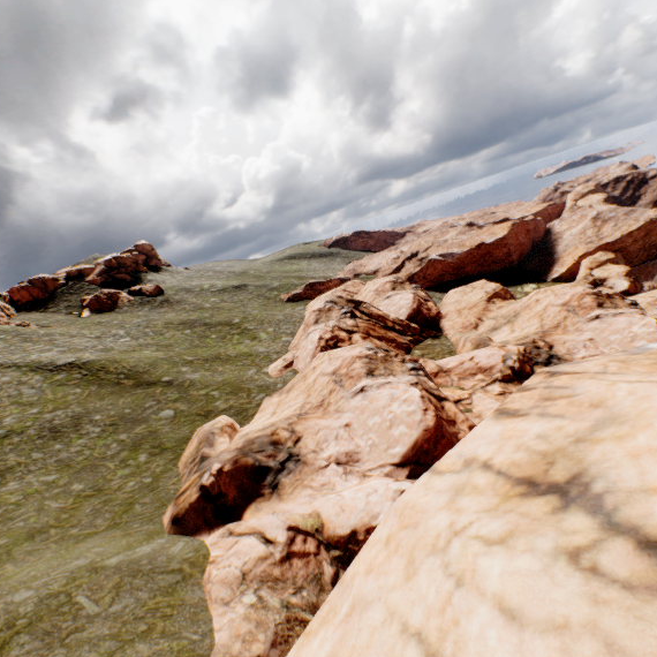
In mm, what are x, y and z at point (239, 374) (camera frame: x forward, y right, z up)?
(39254, -9496, -4933)

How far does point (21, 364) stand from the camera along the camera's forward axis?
3794cm

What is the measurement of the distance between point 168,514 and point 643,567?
889 inches

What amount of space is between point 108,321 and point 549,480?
66580 mm

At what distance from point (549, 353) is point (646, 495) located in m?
38.7

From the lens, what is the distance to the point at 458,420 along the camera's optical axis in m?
23.7

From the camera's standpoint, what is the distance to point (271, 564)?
1500 cm

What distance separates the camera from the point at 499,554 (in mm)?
2492

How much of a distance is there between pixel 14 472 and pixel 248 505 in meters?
16.8

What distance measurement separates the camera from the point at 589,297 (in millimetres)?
38286

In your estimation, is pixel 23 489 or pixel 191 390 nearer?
pixel 23 489

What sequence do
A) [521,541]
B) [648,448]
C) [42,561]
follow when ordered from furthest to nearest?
[42,561] > [648,448] > [521,541]

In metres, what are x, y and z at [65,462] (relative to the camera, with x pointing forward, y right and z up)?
(25.43, -18.16, -9.32)

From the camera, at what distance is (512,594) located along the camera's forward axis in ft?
7.12

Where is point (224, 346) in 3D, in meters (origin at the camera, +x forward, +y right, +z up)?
(47.41, -13.36, -2.40)

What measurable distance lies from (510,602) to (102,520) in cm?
2423

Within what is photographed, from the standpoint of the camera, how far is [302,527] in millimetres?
16711

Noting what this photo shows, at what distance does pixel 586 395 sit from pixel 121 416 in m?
34.2

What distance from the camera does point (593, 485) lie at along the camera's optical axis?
8.92 feet

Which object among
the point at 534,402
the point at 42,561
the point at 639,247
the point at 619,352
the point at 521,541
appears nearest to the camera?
the point at 521,541

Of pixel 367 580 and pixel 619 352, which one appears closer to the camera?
pixel 367 580

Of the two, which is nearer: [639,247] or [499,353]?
[499,353]

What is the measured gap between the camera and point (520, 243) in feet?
247
